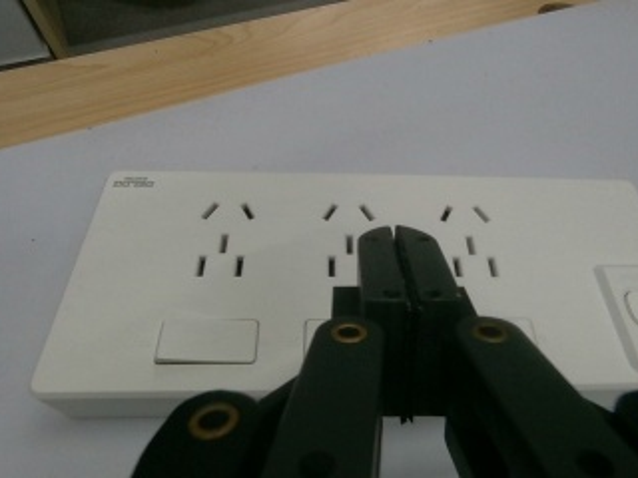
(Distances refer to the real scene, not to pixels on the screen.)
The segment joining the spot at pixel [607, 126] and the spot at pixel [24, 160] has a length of 295 millimetres.
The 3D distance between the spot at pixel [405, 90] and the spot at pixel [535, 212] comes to 112 millimetres.
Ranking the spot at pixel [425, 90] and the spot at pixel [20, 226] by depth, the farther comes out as the spot at pixel [425, 90].
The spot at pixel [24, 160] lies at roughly 209 millimetres from the camera.
